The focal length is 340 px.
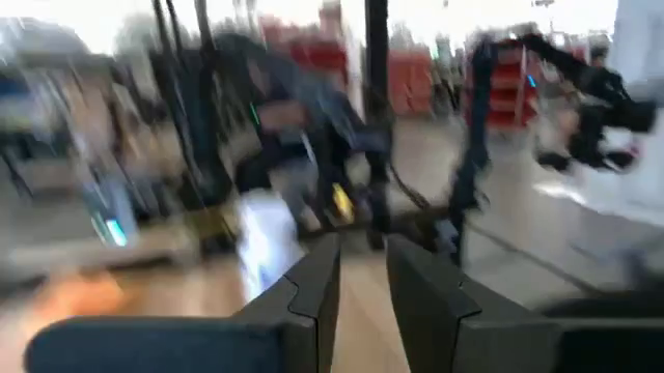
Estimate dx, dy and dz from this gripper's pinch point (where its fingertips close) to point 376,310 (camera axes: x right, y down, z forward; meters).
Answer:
(0.052, 0.162, 0.390)

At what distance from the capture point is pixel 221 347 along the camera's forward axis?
3.5cm

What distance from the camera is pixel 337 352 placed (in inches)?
16.74

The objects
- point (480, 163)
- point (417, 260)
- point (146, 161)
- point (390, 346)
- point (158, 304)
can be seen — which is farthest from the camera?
point (146, 161)

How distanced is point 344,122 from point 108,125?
6.795 feet

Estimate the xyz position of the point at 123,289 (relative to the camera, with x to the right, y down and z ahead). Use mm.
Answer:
(-327, 157, 518)

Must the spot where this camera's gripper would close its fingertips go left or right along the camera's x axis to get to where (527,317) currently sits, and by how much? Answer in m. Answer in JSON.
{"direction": "right", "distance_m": 0.023}

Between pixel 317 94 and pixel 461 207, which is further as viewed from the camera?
pixel 461 207

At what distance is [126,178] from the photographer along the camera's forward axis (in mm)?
1998

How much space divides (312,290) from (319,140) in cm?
48.3

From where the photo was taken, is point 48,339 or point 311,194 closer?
point 48,339

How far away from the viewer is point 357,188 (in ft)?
1.946

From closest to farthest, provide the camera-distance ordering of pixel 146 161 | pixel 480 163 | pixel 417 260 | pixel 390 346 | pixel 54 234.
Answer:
pixel 417 260
pixel 390 346
pixel 480 163
pixel 146 161
pixel 54 234

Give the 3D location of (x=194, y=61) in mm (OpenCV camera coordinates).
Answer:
(-238, -217, 568)

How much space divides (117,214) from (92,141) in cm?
46.2

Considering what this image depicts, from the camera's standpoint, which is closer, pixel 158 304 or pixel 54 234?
pixel 158 304

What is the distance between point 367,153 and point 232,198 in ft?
0.949

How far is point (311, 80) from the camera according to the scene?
0.518 m

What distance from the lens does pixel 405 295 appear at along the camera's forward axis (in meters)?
0.085

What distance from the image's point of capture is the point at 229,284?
580 millimetres

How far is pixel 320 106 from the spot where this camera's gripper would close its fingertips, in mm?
436

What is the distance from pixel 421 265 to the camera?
0.263ft

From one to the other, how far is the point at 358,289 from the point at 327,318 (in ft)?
1.675

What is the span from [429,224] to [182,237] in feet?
1.870

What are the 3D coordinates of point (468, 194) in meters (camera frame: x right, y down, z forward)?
(0.342, 0.013, 0.854)

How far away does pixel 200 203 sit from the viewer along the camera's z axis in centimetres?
63.3

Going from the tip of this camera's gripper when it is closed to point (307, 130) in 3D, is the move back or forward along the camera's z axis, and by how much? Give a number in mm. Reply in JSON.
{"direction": "forward", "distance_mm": 428}
